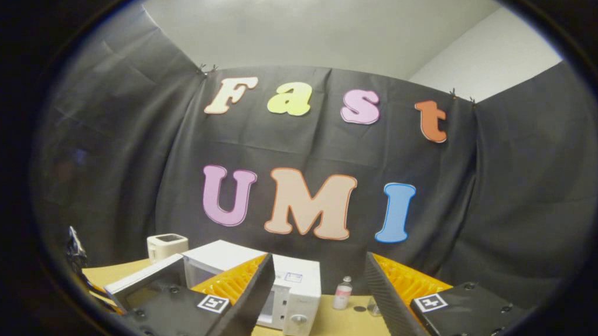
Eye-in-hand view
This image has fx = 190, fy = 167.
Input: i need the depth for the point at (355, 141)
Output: about 79.8 cm
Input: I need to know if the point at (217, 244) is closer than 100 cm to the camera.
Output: yes
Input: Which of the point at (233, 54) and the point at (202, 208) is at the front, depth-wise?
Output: the point at (202, 208)
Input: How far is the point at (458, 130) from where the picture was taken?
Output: about 71.4 cm
